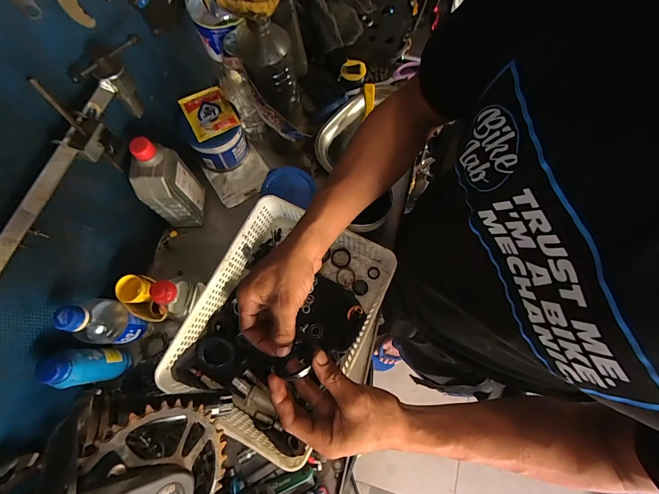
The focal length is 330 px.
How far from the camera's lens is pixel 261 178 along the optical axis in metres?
0.648

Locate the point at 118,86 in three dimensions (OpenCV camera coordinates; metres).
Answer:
(-0.268, -0.203, 0.417)

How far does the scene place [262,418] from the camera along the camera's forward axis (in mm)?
492

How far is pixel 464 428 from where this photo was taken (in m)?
0.343

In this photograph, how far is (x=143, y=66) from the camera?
485mm

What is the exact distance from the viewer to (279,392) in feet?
1.096

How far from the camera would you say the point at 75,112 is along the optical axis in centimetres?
38.2

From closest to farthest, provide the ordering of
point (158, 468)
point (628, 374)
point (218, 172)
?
point (628, 374)
point (158, 468)
point (218, 172)

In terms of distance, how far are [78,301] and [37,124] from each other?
238 millimetres

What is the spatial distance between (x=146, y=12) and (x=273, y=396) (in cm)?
52.0

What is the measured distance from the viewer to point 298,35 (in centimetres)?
62.1

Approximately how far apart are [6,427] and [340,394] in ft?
1.389

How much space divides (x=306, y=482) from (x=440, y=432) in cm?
24.6

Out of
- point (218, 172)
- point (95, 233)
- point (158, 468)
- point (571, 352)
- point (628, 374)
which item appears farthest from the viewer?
point (218, 172)

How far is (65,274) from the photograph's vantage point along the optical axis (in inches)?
17.39

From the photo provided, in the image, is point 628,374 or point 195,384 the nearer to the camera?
point 628,374

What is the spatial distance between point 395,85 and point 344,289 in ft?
1.409

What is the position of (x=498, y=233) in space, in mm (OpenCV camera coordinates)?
(131, -10, 254)

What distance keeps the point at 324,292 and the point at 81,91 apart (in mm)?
429

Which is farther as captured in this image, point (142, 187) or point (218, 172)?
point (218, 172)

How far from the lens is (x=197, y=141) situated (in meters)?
0.562

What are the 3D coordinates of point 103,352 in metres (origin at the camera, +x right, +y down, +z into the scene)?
(-0.337, 0.157, 0.489)

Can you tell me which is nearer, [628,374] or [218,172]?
[628,374]
